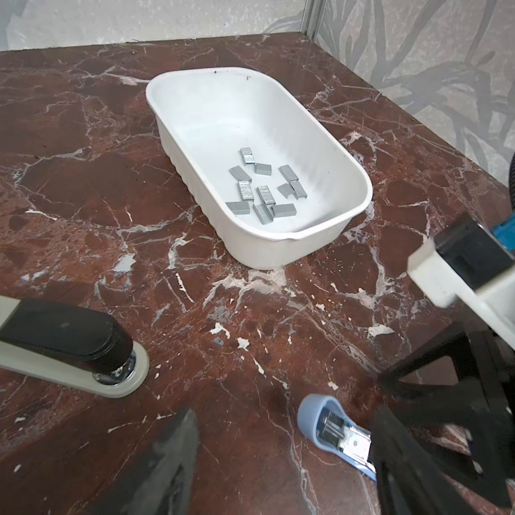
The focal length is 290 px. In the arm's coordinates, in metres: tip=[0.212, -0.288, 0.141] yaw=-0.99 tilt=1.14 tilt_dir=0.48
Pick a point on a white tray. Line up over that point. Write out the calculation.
White tray: pixel (222, 110)
Where the gripper would land: (234, 466)
Error right in the picture ≈ -0.054 m
Error up in the picture ≈ 0.362 m
Picture right, in the arm's axes = (cos(yaw), sin(yaw)) = (cos(-0.99), sin(-0.99)) = (0.549, -0.836)
Picture up, in the arm's axes = (-sin(yaw), cos(yaw)) = (0.836, 0.549)
Move = error right × picture right + error up × picture up = -0.054 × (0.549, -0.836) + 0.362 × (0.836, 0.549) = (0.273, 0.244) m
New position = tip + move = (0.212, -0.288) + (0.273, 0.244) = (0.485, -0.044) m
Distance to move = √(0.273² + 0.244²) = 0.366 m
Lined up already (within 0.02 m)? 0.366 ≥ 0.02, so no
